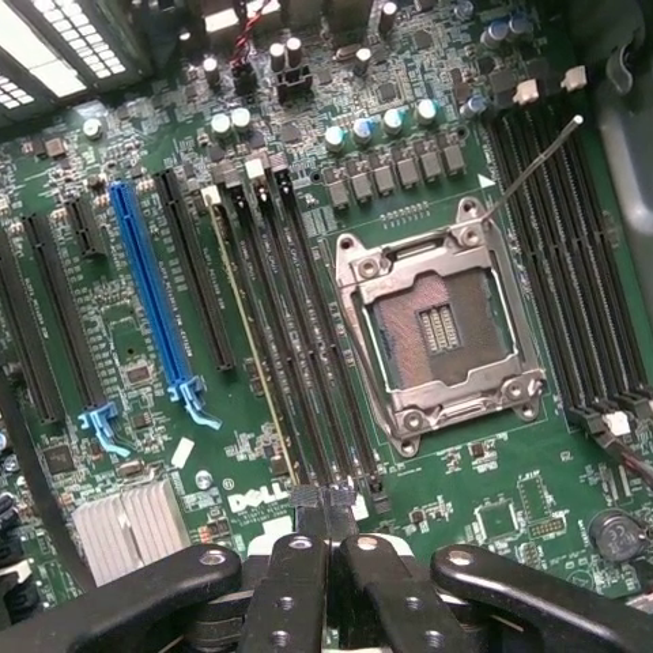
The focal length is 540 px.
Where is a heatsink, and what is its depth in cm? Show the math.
Position in the image: (131, 524)
Edges: (83, 547), (179, 512)
Size in pixels = √((179 - 83)² + (547 - 512)²) = 102 px
Physical size ≈ 4.5 cm
Distance = focal length × physical size / size in pixels = 540 × 4.5 / 102 = 23.8 cm
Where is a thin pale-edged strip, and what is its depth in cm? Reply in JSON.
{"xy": [253, 340], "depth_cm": 22.0}
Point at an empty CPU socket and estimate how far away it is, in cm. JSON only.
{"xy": [437, 327], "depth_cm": 23.4}
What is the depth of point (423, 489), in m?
0.24
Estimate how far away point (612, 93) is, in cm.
22.2
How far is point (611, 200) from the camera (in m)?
0.23
